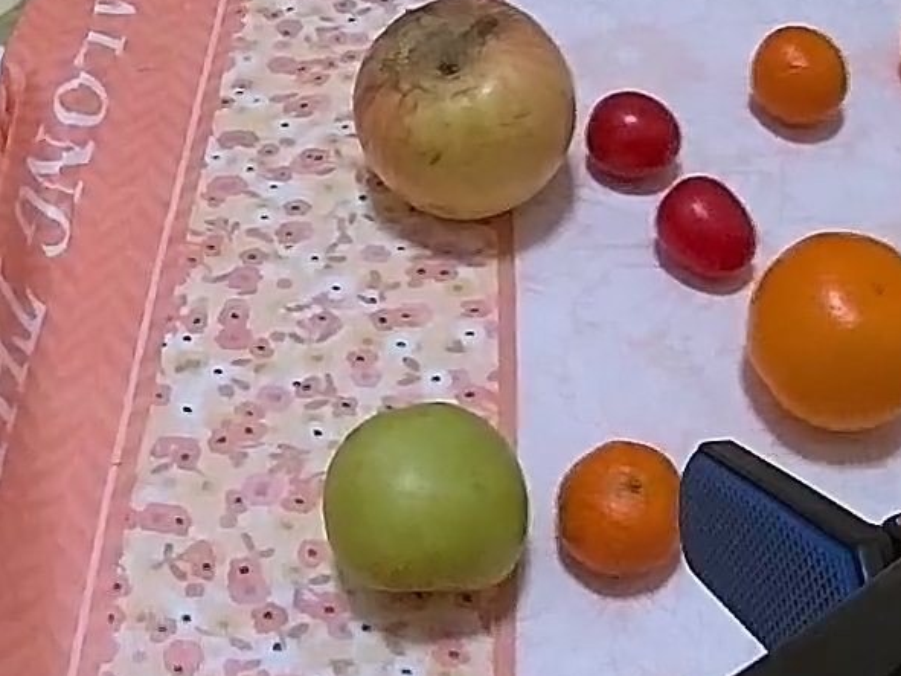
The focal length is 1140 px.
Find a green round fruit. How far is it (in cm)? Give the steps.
Position in the image: (420, 487)
Edges: (323, 497), (525, 497)
Apparent size = 525 - 323 = 202 px
Physical size ≈ 4.9 cm
Distance = focal length × physical size / apparent size = 1140 × 4.9 / 202 = 27.7 cm
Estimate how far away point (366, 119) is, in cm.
35.5
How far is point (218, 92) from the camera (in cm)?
42.9
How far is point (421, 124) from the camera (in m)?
0.34
